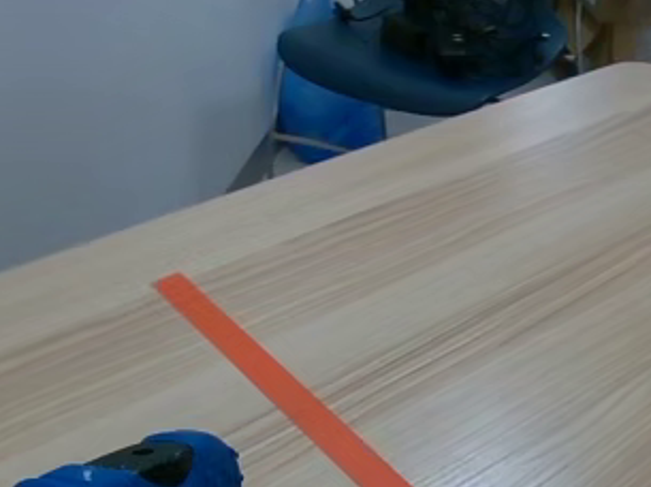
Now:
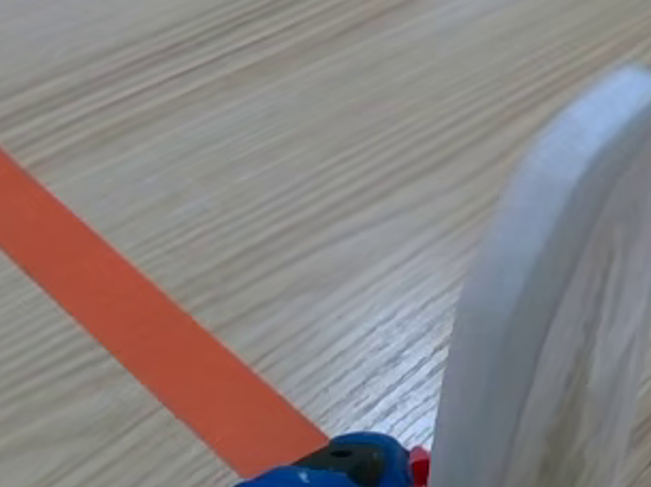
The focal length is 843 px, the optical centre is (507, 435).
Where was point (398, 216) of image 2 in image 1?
[538, 457]
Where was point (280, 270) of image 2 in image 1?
[479, 485]
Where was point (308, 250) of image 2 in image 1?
[493, 475]
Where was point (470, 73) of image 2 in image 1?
[577, 369]
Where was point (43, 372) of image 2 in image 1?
out of view
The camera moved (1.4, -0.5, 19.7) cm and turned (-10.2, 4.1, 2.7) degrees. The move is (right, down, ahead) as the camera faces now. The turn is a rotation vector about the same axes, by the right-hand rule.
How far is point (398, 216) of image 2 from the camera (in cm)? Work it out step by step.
Same point in image 1: (538, 457)
Lens distortion: small
With the camera's turn undone = (538, 457) rotated by (10.2, -4.1, -2.7) degrees = (475, 306)
Shift in y = 306 − 216 = 90 px
Pixels from centre = 306 − 435 = -129 px
Depth = (focal length × move down − pixels from centre × move ahead) / shift = (843 × (-0.5) − (-129) × 19.7) / 90 = (-421.5 − (-2541.3)) / 90 = 2119.8 / 90 = 23.6 cm
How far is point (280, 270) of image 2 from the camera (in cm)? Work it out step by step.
Same point in image 1: (479, 485)
Lens distortion: small
With the camera's turn undone = (479, 485) rotated by (10.2, -4.1, -2.7) degrees = (417, 337)
Shift in x = 417 − 280 = 137 px
Pixels from centre = 417 − 507 = -90 px
Depth = (focal length × move right − pixels from centre × move ahead) / shift = (843 × 1.4 − (-90) × 19.7) / 137 = (1180.2 − (-1773)) / 137 = 2953.2 / 137 = 21.6 cm
